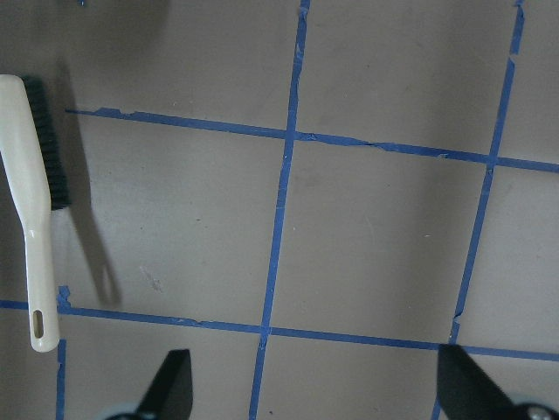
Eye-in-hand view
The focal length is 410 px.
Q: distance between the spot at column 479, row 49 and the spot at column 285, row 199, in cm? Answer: 27.3 centimetres
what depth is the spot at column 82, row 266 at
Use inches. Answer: 19.0 inches
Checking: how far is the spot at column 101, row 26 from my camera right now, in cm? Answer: 43.4 centimetres
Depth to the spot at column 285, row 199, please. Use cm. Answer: 47.4 centimetres
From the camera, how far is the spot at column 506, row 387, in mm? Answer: 528 millimetres
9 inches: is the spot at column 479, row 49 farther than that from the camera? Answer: yes
